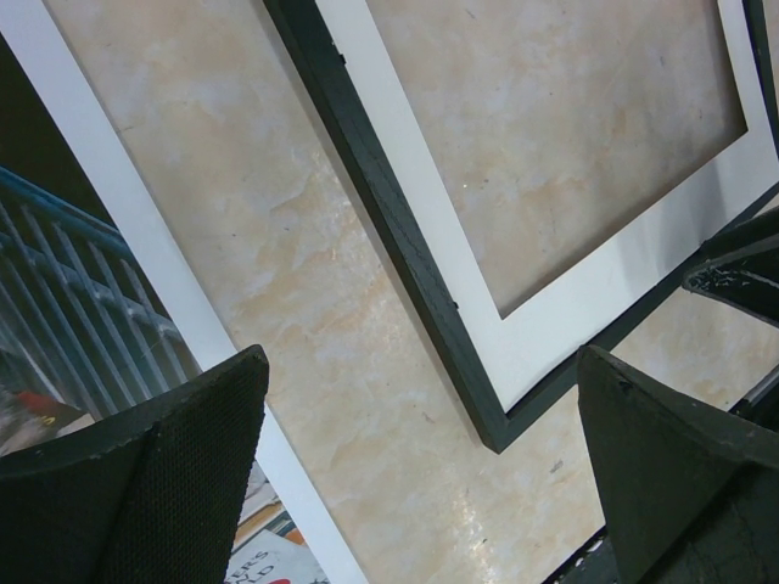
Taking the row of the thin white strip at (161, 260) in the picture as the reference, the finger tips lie below it.
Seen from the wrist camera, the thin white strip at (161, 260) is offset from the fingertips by 0.11 m to the left.
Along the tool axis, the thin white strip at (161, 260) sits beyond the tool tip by 0.06 m.
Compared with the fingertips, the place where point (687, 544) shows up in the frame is lower.
